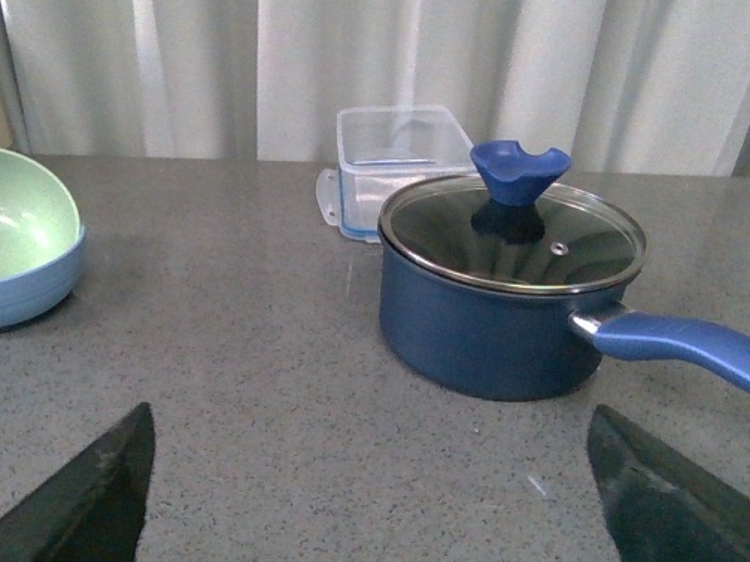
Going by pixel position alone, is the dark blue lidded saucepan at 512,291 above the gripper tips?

Yes

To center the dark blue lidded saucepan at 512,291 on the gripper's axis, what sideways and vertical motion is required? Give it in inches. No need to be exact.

Right 4in and down 4in

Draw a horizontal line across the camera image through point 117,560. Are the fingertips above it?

Yes

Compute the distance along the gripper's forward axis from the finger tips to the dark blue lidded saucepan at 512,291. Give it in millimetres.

Approximately 213mm

